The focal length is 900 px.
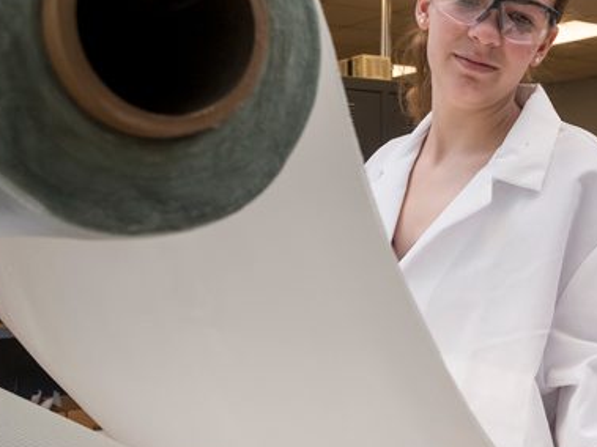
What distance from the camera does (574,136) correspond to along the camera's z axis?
4.16ft

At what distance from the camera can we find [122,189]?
0.83 feet

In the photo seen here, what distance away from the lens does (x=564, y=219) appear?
3.82 feet

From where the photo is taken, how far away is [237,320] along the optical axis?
447 millimetres

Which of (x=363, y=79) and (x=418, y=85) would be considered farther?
(x=363, y=79)

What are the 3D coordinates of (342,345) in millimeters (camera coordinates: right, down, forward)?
(21, 58, 427)

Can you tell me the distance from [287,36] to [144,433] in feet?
1.12

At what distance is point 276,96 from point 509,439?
914 mm

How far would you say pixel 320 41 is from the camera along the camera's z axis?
29cm

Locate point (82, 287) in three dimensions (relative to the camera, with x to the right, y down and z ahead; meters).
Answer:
(-0.12, 0.03, 0.50)

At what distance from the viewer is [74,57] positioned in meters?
0.24

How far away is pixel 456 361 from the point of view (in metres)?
1.16

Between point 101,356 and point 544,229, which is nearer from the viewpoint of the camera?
point 101,356

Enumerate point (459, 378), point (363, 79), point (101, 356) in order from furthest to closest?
1. point (363, 79)
2. point (459, 378)
3. point (101, 356)

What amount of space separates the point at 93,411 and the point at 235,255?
0.24 m

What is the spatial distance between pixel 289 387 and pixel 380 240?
11 cm

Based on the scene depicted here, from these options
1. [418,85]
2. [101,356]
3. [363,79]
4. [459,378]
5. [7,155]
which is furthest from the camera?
[363,79]

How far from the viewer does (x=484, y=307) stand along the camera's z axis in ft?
3.84

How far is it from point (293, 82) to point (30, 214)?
9 cm

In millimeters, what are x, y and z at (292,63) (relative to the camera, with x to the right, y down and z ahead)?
(-2, -49, 278)

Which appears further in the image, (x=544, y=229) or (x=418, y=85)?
(x=418, y=85)

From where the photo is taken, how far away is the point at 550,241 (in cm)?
116

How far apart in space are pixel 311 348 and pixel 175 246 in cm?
8
